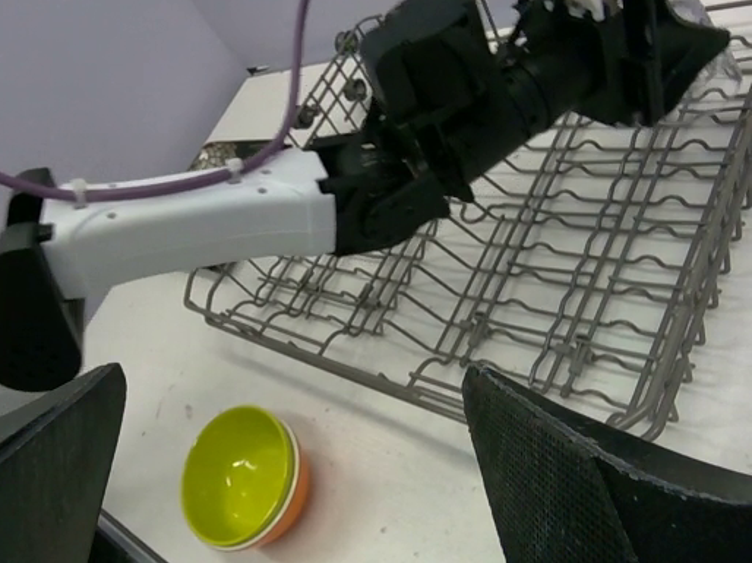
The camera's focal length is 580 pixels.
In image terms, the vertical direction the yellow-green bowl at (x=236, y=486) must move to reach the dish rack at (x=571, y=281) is up.
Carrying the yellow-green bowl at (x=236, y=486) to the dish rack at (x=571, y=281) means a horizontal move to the right in the frame.
